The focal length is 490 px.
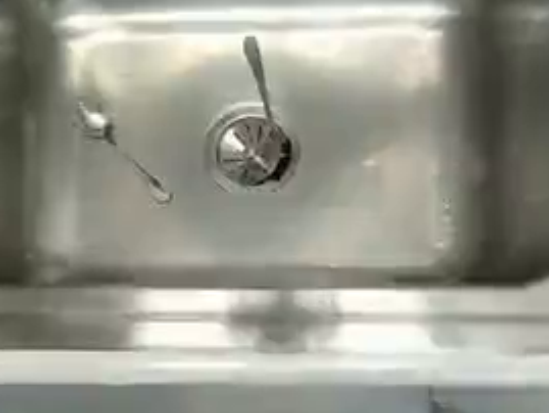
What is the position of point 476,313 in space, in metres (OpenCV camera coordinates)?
(0.138, 0.074, 0.333)

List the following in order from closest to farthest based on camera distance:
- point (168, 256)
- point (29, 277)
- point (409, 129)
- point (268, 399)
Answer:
point (29, 277) < point (168, 256) < point (409, 129) < point (268, 399)

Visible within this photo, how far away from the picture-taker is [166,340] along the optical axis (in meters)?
0.329

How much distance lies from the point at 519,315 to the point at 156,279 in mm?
312

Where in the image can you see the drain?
[245, 160]

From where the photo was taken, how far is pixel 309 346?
0.327 meters

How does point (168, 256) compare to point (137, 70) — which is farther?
point (137, 70)

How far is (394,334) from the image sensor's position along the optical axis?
329 millimetres

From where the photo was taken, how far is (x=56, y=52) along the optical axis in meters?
0.557

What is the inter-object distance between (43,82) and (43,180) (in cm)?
11.7

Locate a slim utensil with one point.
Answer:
[258, 70]

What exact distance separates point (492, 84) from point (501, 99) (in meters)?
0.025

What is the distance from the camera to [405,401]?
43.70 inches

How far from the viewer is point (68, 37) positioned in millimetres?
572

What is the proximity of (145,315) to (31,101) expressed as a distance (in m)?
0.289

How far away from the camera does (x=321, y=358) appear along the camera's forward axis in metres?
0.325

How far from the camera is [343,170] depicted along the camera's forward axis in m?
0.579

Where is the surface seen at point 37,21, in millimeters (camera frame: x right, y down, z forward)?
(-245, -185, 549)

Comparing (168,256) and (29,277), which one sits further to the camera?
(168,256)
